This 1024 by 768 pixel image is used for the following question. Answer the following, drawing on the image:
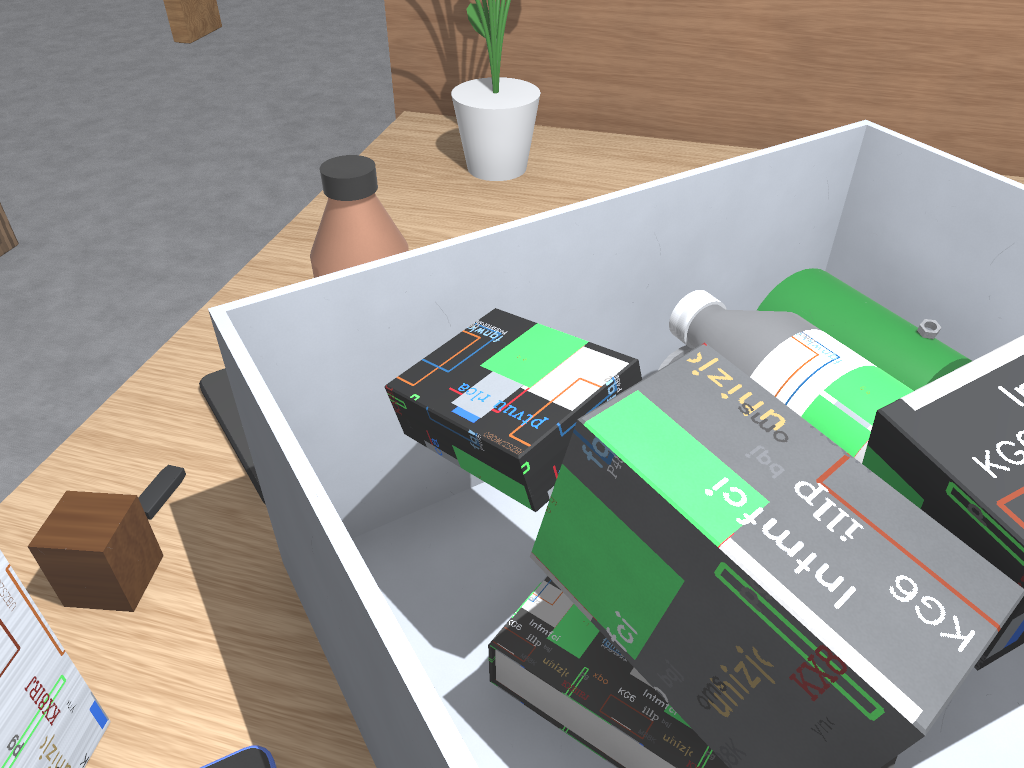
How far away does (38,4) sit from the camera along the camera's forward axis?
11.788ft

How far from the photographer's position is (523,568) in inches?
17.24

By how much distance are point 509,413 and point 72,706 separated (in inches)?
9.07

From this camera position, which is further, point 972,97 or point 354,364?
point 972,97

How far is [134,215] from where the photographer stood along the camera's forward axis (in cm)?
205.7

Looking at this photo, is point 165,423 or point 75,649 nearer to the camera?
point 75,649

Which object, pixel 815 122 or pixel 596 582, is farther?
pixel 815 122

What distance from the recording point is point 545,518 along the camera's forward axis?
27.0cm

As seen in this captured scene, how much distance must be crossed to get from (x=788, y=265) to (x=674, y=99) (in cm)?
40.7

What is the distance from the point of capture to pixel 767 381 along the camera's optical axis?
374 millimetres

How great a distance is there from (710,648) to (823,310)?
294 mm

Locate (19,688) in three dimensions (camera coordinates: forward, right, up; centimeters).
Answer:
(31.1, -19.1, -11.8)

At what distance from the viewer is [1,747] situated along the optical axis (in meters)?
0.30

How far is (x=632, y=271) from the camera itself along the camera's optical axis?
1.479 ft

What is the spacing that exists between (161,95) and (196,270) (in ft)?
3.98

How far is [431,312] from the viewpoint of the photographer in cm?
39.2

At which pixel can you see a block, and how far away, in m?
[97, 550], 0.390 m

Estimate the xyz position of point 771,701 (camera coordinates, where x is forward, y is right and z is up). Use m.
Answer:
(0.221, 0.071, -0.087)
